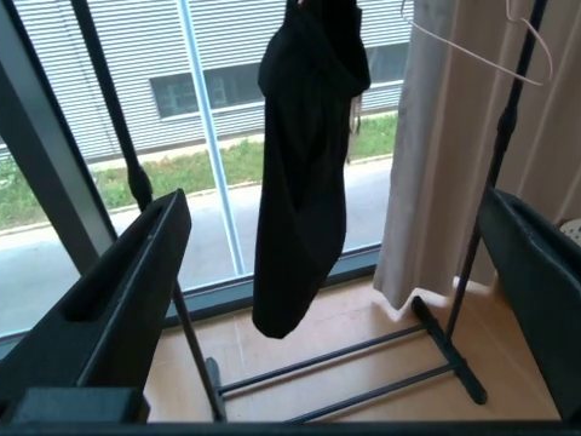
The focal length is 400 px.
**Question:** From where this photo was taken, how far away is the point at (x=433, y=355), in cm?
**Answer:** 130.5 centimeters

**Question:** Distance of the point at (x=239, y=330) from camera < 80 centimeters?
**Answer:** nope

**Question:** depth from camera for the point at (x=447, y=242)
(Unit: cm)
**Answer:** 129.7 centimeters

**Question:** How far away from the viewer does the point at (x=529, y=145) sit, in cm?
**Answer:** 110.5 centimeters

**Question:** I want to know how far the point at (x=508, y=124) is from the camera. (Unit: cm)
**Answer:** 80.6 centimeters

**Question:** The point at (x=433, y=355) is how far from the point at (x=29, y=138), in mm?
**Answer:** 1297 millimeters

